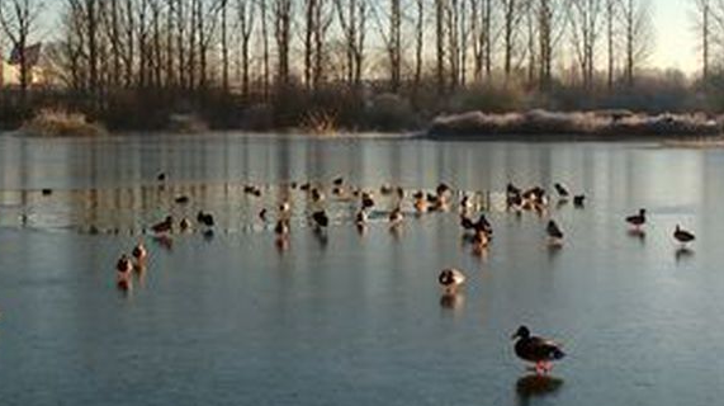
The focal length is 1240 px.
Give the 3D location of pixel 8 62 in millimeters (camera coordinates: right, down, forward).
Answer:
(-21805, -8632, 74942)

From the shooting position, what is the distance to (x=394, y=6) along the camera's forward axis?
73965 millimetres

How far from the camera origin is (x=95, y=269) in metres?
13.4

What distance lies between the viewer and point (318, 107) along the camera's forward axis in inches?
2545

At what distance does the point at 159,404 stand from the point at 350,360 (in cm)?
177

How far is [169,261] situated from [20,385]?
20.5 ft

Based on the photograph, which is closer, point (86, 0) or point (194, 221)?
point (194, 221)

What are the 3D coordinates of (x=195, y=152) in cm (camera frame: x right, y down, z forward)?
(-567, -171, 4208)

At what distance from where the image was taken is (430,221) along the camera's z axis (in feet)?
63.4

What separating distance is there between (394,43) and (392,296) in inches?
2497

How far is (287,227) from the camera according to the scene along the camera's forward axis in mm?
17794

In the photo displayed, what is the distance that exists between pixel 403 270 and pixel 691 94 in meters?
52.7

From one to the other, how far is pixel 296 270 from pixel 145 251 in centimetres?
246

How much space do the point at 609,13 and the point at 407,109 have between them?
828 inches

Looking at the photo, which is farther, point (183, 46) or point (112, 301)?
point (183, 46)

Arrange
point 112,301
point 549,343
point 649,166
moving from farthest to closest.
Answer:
1. point 649,166
2. point 112,301
3. point 549,343

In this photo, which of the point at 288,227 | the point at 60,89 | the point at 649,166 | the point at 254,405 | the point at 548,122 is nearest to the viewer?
the point at 254,405

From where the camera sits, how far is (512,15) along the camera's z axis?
75.4 m

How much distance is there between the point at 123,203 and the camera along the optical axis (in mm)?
21897

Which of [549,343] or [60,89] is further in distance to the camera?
[60,89]

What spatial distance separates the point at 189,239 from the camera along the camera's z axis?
54.5 feet

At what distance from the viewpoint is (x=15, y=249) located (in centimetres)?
1520

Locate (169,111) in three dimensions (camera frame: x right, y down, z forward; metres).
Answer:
(-10.37, -4.95, 66.17)
